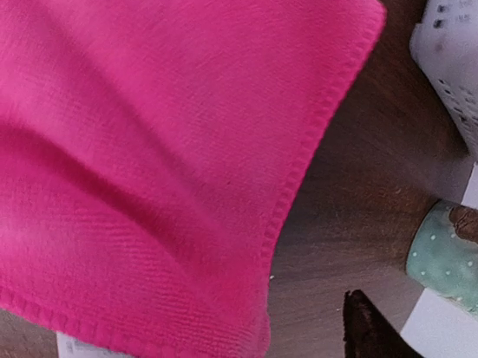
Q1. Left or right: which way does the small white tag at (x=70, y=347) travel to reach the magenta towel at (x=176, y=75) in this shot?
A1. Right.

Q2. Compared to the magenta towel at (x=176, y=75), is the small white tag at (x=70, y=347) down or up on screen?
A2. Down.

